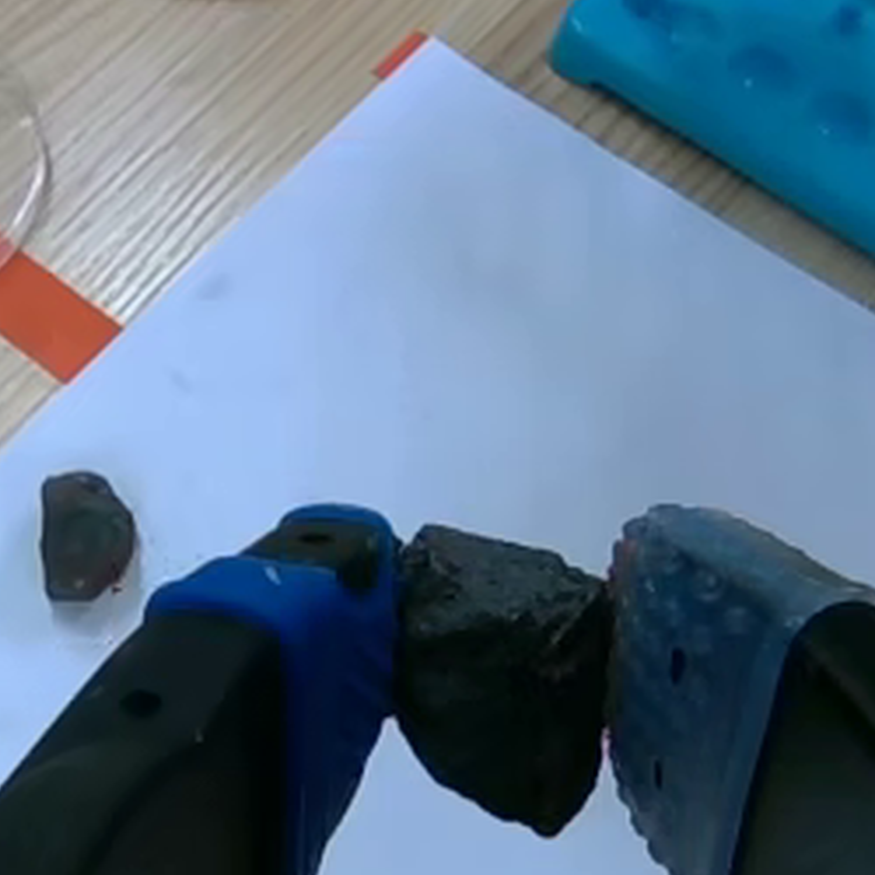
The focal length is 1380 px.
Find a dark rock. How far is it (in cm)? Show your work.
Location: (502, 628)
Edge pixels: (486, 808), (511, 546)
Apparent size = √((511 - 486)² + (808 - 546)²) = 263 px
Actual size ≈ 2.8 cm
Depth = focal length · actual size / apparent size = 1380 · 2.8 / 263 = 14.7 cm
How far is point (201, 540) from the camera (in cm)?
30.3
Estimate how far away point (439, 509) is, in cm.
30.5
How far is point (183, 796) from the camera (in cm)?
10.0
